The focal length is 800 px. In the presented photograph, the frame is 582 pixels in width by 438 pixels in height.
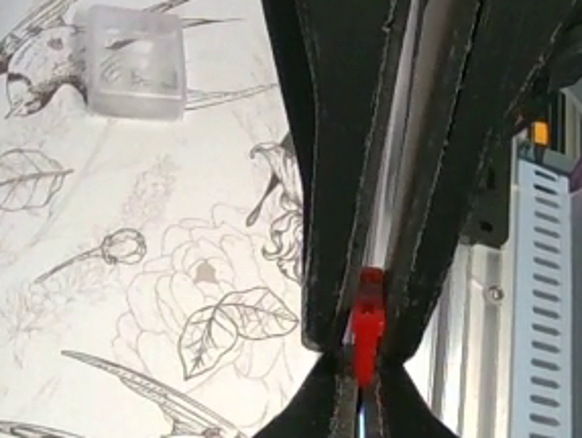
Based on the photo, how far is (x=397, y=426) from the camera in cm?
9.9

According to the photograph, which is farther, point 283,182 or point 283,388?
point 283,182

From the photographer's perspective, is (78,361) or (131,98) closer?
(78,361)

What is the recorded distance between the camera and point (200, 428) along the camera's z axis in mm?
376

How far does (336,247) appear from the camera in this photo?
0.382 ft

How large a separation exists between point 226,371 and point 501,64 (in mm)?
309

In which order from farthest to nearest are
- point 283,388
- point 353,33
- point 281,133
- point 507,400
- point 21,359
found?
point 281,133, point 507,400, point 283,388, point 21,359, point 353,33

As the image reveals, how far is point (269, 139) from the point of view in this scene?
462 mm

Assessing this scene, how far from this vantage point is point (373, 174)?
4.45 inches

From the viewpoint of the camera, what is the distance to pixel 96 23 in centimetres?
46.1

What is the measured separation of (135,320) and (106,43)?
0.160m

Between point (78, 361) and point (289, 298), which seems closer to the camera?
point (78, 361)

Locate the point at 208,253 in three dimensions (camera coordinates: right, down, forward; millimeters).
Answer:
(-42, 18, 418)

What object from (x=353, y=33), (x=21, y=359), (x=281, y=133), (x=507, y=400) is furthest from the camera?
(x=281, y=133)

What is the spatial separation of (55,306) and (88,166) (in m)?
0.078

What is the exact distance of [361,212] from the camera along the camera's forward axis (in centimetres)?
11.4

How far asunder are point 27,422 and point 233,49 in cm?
24.2

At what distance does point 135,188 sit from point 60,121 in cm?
5.2

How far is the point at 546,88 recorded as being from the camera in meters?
0.430

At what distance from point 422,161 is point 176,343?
0.973ft

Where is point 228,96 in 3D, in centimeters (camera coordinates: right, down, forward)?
(-3.4, -6.9, 46.7)

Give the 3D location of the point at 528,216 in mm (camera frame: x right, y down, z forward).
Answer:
(148, -1, 488)

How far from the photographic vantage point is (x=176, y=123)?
44.8cm
